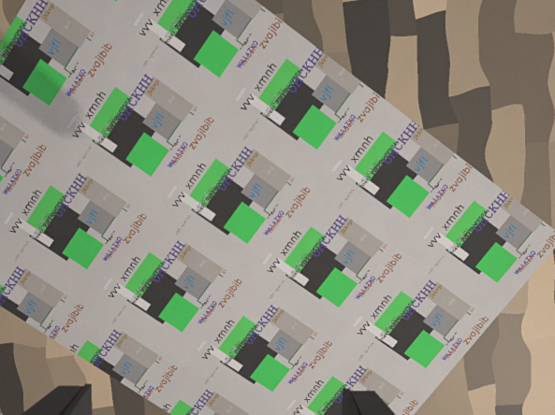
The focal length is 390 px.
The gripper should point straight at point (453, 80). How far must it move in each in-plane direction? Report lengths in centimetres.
right 11.3 cm, up 11.5 cm
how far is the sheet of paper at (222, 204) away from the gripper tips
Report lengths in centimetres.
10.5 cm
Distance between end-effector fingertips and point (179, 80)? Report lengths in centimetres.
14.7 cm
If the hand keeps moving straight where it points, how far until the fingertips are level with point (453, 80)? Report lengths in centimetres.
9.0 cm
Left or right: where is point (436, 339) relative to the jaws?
right
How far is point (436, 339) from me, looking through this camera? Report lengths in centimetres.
21.9 cm
